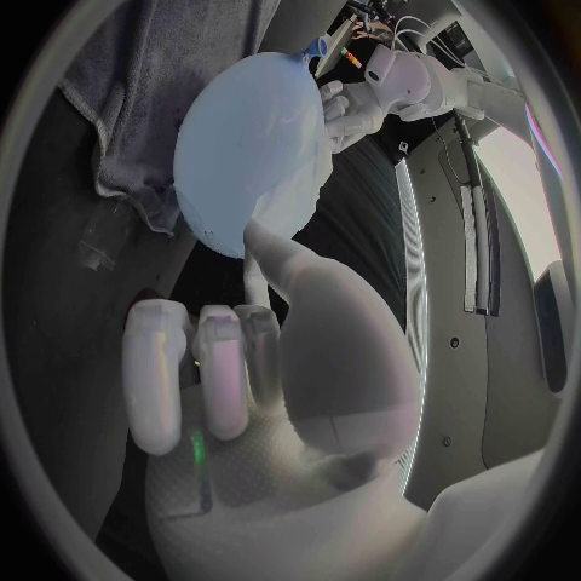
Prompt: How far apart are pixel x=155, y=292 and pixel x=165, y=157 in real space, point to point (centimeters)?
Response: 17.2 centimeters or so.

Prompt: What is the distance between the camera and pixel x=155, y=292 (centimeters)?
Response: Close to 21.4 centimeters.

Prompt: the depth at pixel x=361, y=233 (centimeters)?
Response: That's 113.6 centimeters.

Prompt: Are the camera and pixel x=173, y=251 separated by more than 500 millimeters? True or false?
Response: false

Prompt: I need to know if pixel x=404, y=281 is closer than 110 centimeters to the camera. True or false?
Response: false

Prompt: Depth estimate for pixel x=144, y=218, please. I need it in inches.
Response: It's about 5.2 inches away.

